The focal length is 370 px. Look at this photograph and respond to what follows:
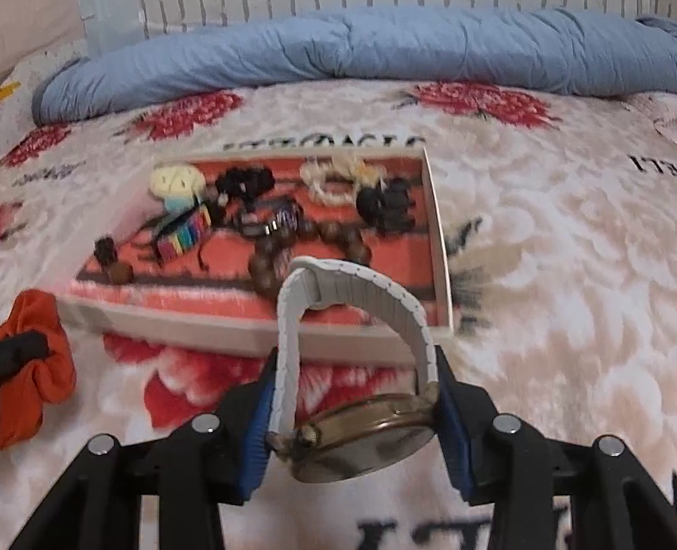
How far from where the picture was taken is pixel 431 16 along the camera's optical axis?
26.18 inches

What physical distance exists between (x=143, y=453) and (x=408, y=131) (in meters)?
0.474

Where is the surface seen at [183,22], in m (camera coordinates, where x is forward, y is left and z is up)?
(0.973, 0.557, 0.870)

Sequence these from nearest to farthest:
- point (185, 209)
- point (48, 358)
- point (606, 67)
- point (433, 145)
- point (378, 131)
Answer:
point (48, 358), point (185, 209), point (433, 145), point (378, 131), point (606, 67)

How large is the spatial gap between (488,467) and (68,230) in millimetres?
473

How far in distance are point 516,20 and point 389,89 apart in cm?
37.9

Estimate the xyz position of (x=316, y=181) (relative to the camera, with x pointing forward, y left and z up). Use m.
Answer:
(0.338, 0.021, 0.088)

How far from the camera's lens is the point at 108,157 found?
1.710ft

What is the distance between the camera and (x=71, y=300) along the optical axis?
22.0cm

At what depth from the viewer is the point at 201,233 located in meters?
0.311

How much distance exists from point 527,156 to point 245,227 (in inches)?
12.48

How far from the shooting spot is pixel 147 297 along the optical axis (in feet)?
0.867

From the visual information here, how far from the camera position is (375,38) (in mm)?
644

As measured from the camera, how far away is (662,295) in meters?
0.210

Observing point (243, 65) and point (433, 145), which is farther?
point (243, 65)

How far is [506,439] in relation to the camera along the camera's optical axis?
2.64 inches

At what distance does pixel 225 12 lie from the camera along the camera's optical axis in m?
0.952

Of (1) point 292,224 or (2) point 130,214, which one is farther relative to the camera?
(2) point 130,214

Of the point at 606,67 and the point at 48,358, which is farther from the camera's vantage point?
the point at 606,67

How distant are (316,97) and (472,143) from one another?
0.334m

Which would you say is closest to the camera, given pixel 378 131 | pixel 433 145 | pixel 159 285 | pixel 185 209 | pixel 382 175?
pixel 159 285

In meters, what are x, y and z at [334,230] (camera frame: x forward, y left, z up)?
(0.289, 0.004, 0.035)

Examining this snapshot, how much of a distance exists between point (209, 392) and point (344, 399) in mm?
83
